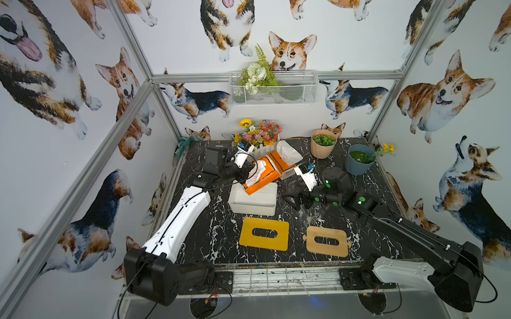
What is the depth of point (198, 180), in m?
0.548
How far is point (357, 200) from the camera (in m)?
0.551
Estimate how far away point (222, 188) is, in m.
1.025
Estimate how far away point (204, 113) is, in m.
1.124
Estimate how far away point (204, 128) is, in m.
1.208
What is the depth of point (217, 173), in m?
0.591
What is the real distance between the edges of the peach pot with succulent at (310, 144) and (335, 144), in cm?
12.9
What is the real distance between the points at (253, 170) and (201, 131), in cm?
60.0
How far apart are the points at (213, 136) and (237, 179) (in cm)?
64.6
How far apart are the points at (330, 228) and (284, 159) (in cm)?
39.2
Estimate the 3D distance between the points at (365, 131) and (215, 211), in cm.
101.0
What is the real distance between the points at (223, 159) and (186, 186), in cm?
13.7
